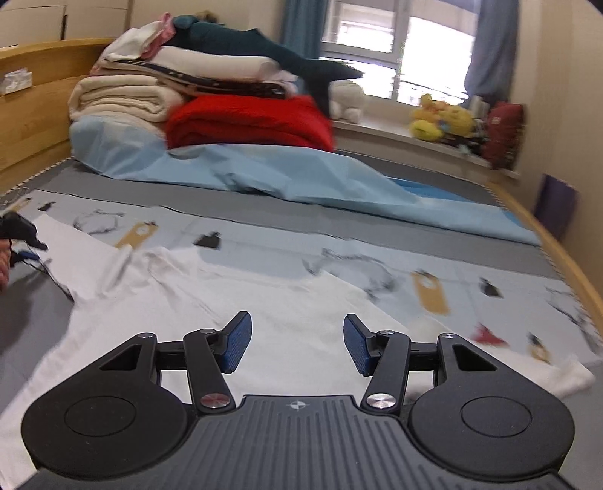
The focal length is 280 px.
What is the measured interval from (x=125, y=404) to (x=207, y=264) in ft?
1.583

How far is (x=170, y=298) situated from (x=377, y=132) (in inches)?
46.34

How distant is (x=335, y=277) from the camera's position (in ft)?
1.674

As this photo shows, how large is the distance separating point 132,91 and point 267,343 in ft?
3.468

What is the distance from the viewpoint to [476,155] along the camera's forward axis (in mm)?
1174

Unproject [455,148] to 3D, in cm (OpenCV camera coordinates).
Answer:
(78.7, -53.1, 119.4)

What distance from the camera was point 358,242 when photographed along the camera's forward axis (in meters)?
0.630

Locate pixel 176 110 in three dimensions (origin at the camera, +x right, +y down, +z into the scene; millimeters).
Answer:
(-455, -530, 871)

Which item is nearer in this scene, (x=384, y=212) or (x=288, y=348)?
(x=288, y=348)

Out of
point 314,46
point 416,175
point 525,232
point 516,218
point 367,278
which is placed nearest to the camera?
point 367,278

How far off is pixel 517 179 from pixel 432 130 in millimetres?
538

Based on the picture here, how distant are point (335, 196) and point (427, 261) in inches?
11.88

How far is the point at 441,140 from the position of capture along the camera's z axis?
48.15 inches

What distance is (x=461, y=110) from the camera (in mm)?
1127

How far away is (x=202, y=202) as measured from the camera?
2.389ft

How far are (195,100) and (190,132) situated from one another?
0.482 feet

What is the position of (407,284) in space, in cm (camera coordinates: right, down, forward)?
(21.0, 6.0, 51.9)

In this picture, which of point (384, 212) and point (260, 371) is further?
point (384, 212)

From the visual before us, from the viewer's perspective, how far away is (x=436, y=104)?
1.214m

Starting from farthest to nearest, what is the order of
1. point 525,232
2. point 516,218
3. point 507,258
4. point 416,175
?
1. point 416,175
2. point 516,218
3. point 525,232
4. point 507,258

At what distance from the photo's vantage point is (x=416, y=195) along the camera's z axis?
0.901m

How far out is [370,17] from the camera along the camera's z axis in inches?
61.04
